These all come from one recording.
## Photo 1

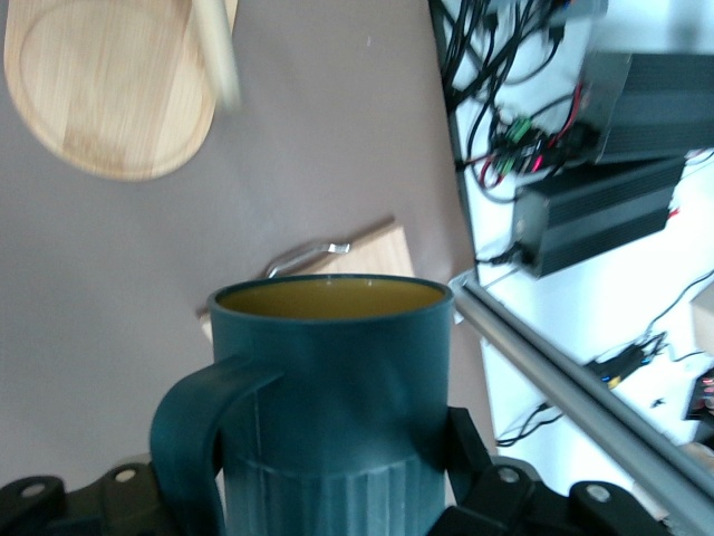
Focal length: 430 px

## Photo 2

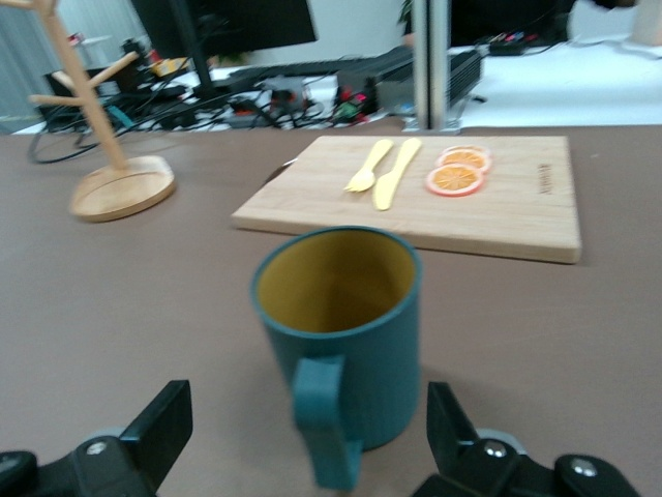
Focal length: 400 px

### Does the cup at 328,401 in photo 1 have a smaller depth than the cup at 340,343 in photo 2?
Yep.

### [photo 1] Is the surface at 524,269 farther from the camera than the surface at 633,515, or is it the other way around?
The surface at 524,269.

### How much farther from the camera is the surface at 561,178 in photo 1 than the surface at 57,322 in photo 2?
19.2 cm.

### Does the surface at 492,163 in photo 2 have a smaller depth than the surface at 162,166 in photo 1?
Nope.

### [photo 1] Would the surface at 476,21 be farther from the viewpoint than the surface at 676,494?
Yep.

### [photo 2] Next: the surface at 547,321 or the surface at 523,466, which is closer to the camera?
The surface at 523,466.

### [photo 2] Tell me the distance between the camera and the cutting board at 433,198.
40.0 cm.

